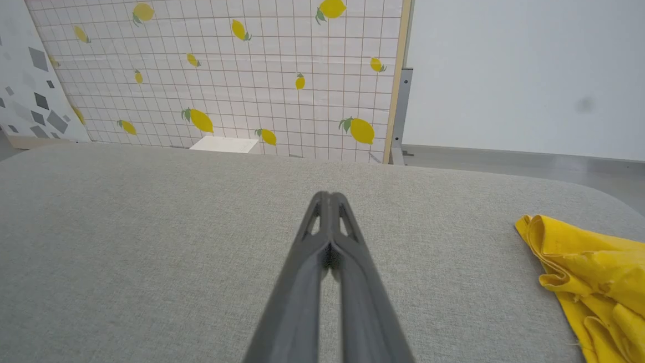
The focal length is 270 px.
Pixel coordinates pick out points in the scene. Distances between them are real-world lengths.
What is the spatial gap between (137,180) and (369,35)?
68.8cm

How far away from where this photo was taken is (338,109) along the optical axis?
90.3 cm

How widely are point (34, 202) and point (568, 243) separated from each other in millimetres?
625

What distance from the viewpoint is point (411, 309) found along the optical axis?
226 mm

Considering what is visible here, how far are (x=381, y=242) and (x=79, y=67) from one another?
4.281 feet

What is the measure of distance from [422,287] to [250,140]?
0.90 m

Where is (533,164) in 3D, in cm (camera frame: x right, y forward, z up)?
(84.9, 108.9, 7.0)

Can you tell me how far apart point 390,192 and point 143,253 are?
29.2 cm

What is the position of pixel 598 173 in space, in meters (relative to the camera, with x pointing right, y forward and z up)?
(1.100, 1.062, 0.031)

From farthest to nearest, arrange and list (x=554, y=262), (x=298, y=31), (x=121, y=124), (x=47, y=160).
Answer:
1. (x=121, y=124)
2. (x=298, y=31)
3. (x=47, y=160)
4. (x=554, y=262)

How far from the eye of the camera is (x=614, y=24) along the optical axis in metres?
0.79

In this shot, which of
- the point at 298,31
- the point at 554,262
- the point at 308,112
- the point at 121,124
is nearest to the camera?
the point at 554,262

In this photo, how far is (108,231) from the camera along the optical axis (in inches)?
11.81

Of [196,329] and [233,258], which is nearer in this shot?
[196,329]

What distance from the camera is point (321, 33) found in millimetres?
783

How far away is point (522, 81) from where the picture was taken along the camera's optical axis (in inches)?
36.55

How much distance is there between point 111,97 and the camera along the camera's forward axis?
103.8 cm

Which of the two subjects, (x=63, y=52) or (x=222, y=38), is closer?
(x=222, y=38)

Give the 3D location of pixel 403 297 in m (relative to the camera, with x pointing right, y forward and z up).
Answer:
(0.069, 0.234, -0.098)

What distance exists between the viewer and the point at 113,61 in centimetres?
94.4

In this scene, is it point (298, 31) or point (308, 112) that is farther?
point (308, 112)

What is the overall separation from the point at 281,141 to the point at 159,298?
0.82 meters

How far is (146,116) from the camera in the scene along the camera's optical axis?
3.468 ft
